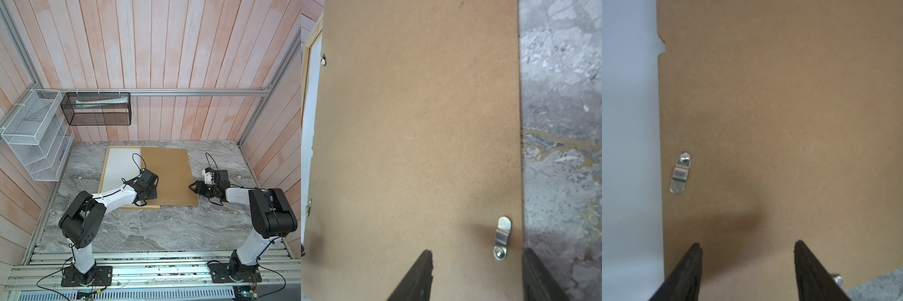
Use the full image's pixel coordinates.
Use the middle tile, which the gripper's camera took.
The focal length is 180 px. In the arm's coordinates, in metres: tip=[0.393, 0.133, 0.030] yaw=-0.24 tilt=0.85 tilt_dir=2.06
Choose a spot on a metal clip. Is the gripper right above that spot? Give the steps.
Metal clip: at (501, 238)
Where the gripper would land: (489, 251)
Gap right in the image ≈ 0.009 m
Gap up in the image ≈ 0.007 m
Image right, in the arm's axes = (cos(yaw), sin(yaw)) = (cos(-0.24), sin(-0.24)) = (0.971, -0.238)
Image up, in the arm's axes = (-sin(yaw), cos(yaw)) = (0.238, 0.971)
Move = gap right × image right + gap up × image up = 0.009 × (0.971, -0.238) + 0.007 × (0.238, 0.971) = (0.010, 0.005) m
New position = tip + move = (0.393, 0.133) + (0.010, 0.005) = (0.403, 0.138) m
Length of the move = √(0.010² + 0.005²) = 0.011 m
Lined up (within 0.02 m)? 0.011 < 0.02, so yes
